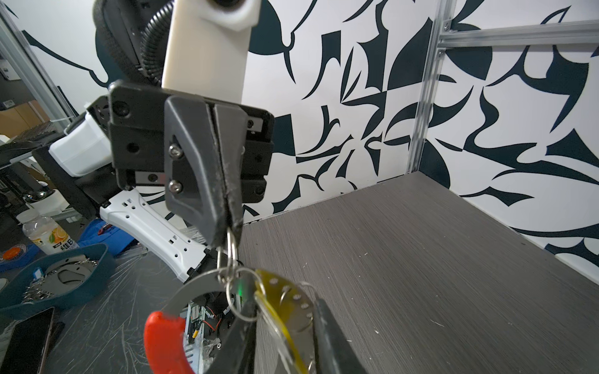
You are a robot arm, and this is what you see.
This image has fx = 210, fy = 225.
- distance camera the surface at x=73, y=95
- 49.4cm
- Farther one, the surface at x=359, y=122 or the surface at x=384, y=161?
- the surface at x=384, y=161
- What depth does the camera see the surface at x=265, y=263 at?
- 57.8cm
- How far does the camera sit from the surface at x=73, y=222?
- 88.2cm
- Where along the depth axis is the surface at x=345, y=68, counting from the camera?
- 61.9cm
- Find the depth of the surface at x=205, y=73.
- 13.1cm
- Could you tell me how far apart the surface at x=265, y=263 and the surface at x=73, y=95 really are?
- 60.5cm
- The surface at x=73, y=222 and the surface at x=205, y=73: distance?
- 114.6cm
